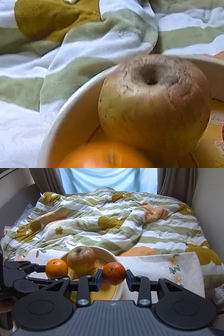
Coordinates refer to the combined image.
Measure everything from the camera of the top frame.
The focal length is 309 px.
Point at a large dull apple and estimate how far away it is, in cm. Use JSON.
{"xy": [155, 106], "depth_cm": 16.6}
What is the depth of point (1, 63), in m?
0.536
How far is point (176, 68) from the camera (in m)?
0.182
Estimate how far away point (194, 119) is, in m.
0.171
